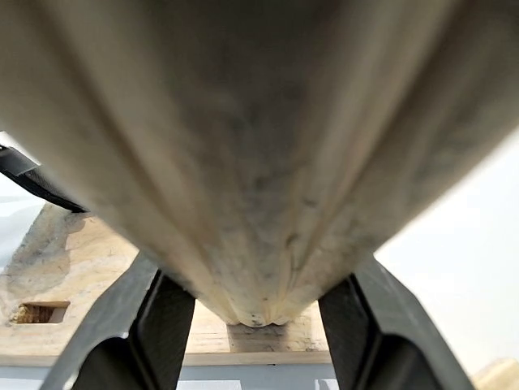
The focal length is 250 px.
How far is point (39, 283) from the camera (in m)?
0.17
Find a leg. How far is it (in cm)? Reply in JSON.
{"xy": [259, 146], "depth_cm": 4.2}
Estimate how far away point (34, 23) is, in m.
0.03
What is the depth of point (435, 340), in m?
0.05
